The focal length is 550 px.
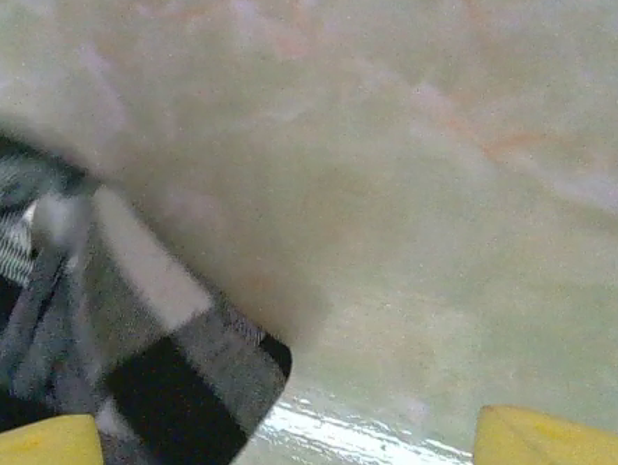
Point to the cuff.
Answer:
[127,348]

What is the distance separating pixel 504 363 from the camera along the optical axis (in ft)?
0.435

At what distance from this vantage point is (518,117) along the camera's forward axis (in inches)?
4.62

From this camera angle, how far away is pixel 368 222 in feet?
0.436

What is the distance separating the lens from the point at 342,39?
0.123 m

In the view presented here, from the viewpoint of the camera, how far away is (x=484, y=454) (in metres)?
0.092

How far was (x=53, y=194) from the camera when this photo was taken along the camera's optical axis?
15.1cm

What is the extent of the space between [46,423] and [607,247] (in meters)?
0.114

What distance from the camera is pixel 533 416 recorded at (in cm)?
8.7

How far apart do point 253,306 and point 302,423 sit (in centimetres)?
3.7

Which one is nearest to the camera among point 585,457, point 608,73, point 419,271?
point 585,457

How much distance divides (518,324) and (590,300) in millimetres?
16

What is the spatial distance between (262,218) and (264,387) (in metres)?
0.044

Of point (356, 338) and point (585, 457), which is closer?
point (585, 457)

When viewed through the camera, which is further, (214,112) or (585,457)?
(214,112)

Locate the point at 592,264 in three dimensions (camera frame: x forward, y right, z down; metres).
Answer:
(0.121, 0.061, 0.007)

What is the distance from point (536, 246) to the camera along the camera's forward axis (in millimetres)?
123

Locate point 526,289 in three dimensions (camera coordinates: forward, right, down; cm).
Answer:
(12.6, 4.9, 1.3)
